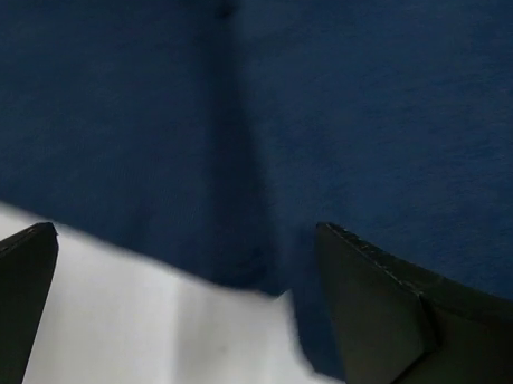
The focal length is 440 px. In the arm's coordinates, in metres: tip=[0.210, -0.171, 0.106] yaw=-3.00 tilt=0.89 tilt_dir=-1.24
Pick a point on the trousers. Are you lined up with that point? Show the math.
Trousers: pixel (174, 102)
Where the gripper would land, going straight down: (225, 213)
Offset right in the picture ≈ -0.025 m
Offset up in the picture ≈ 0.059 m
Picture right, in the arm's axes = (cos(yaw), sin(yaw)) = (cos(-3.00), sin(-3.00)) = (-0.990, -0.141)
Picture up, in the arm's axes = (-sin(yaw), cos(yaw)) = (0.141, -0.990)
Move = offset right × picture right + offset up × picture up = -0.025 × (-0.990, -0.141) + 0.059 × (0.141, -0.990) = (0.033, -0.055) m
New position = tip + move = (0.210, -0.171) + (0.033, -0.055) = (0.243, -0.226) m
Length of the move = √(0.033² + (-0.055)²) = 0.064 m
Lined up (within 0.02 m)? 0.064 ≥ 0.02, so no
